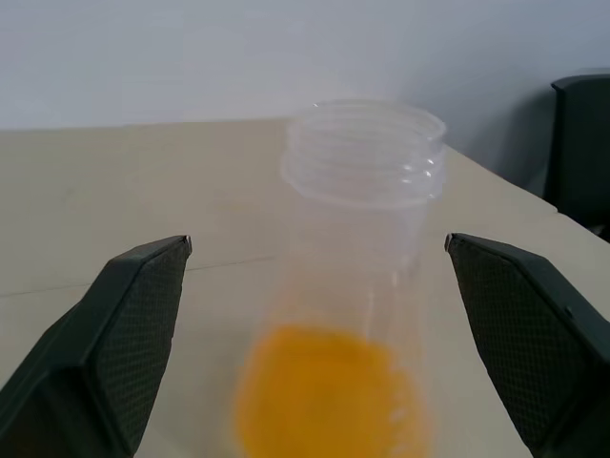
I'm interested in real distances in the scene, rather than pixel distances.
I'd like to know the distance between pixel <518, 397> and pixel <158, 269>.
74 millimetres

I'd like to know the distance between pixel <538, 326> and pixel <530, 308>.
3 millimetres

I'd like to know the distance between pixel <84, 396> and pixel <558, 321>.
75 millimetres

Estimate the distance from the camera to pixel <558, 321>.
60 millimetres

